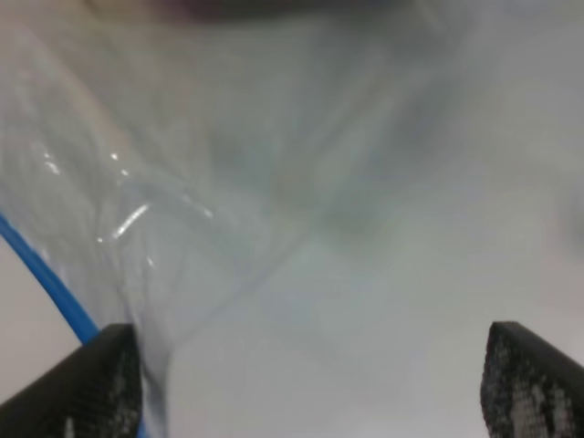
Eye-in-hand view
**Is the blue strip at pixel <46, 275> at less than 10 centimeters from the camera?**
no

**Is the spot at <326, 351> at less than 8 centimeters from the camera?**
no

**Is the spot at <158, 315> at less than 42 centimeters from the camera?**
yes

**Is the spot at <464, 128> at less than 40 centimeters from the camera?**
yes

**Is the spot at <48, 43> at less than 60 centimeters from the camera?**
yes

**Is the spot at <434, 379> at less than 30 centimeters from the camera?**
yes

